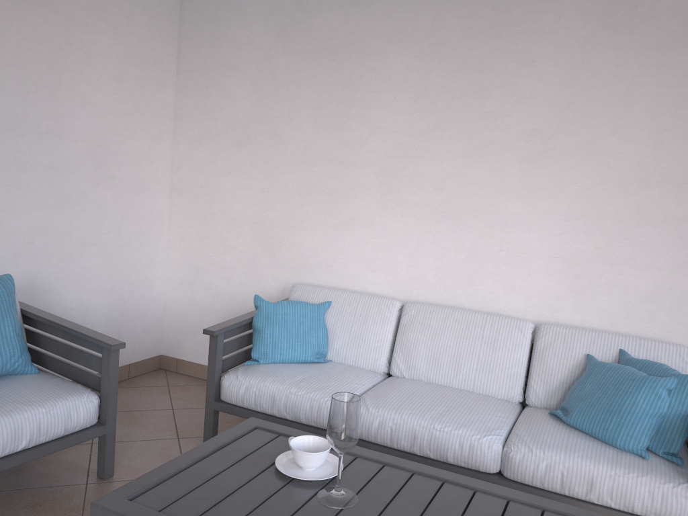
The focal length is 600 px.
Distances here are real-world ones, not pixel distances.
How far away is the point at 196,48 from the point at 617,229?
8.89 feet

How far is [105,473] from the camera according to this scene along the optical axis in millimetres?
2522

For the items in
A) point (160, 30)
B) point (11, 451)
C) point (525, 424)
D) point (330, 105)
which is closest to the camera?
point (11, 451)

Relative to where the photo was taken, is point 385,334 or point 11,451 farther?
point 385,334

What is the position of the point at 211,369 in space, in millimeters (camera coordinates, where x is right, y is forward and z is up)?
(-634, 2861, -534)

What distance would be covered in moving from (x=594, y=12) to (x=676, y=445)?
194 cm

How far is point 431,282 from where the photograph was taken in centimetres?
322

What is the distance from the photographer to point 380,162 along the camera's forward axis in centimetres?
330

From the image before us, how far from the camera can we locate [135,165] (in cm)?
364

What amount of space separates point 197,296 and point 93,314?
658 millimetres

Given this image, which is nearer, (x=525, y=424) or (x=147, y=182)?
(x=525, y=424)

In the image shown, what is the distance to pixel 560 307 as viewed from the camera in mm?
2946

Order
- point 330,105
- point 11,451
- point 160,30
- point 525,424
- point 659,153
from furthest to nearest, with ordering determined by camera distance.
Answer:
point 160,30
point 330,105
point 659,153
point 525,424
point 11,451

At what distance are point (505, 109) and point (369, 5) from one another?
97 cm

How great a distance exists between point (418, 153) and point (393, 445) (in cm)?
154

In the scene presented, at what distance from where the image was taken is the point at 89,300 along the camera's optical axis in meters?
3.45

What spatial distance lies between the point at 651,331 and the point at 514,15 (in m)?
1.66

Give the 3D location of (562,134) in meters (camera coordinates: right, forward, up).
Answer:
(1.06, 2.89, 0.60)

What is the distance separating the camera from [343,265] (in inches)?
135

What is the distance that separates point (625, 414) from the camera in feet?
7.48

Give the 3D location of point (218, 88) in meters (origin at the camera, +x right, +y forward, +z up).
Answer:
(-0.78, 3.73, 1.06)

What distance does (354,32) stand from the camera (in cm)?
332

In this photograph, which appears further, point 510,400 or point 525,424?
point 510,400
